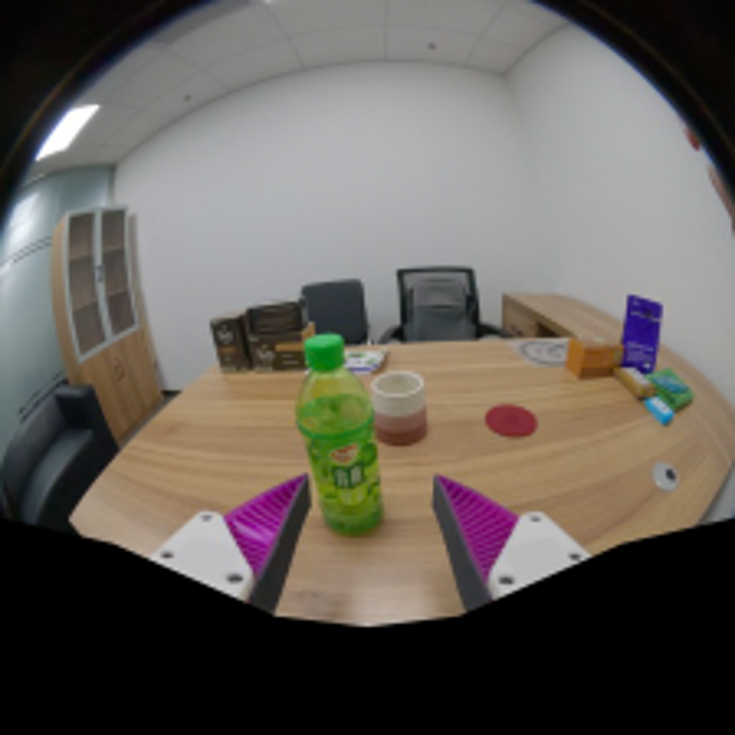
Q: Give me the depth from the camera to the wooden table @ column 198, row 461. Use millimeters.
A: 367 millimeters
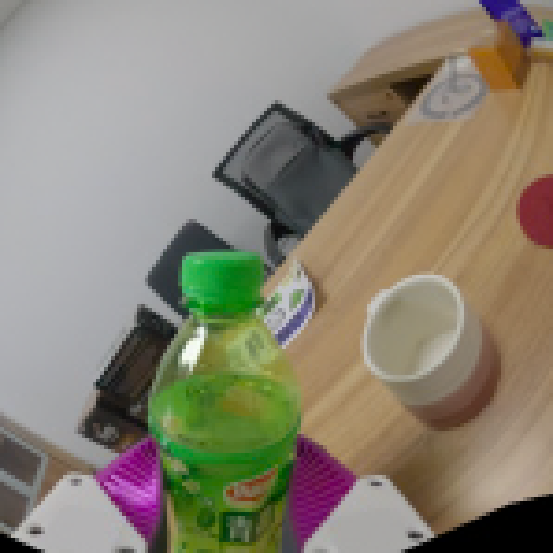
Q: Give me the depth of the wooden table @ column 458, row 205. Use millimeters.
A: 317 millimeters
